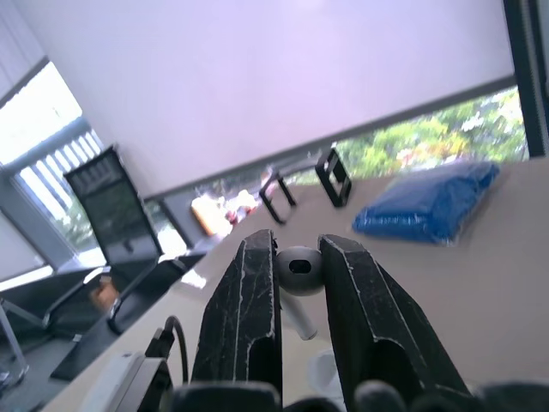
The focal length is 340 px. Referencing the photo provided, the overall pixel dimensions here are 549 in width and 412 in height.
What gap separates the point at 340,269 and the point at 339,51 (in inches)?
32.49

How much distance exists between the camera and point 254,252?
81mm

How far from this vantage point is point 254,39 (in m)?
0.884

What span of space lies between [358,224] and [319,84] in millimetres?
509

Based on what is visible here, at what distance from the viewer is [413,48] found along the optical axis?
71.0cm

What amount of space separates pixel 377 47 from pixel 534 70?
0.306 m

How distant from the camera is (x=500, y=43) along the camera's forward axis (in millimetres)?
627

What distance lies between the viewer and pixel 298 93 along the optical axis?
91.0cm

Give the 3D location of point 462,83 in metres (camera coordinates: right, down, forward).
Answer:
(0.386, -0.264, 0.702)

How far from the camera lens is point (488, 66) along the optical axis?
2.159 feet

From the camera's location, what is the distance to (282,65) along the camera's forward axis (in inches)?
34.89

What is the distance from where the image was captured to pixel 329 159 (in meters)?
0.611

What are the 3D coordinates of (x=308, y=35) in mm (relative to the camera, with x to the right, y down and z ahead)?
(70, -422, 813)

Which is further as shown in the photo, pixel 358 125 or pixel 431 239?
pixel 358 125

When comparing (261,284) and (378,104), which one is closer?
(261,284)

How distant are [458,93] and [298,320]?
0.763 meters

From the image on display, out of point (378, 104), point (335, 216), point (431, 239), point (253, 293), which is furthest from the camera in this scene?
point (378, 104)

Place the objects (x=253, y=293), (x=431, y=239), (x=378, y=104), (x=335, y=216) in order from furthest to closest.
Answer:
(x=378, y=104), (x=335, y=216), (x=431, y=239), (x=253, y=293)

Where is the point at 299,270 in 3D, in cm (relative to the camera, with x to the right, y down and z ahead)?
(0.6, 1.8, 9.5)

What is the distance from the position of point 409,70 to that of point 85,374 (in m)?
0.863

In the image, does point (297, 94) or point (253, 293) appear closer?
point (253, 293)

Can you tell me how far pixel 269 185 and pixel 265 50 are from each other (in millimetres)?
434

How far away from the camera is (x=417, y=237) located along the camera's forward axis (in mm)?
430
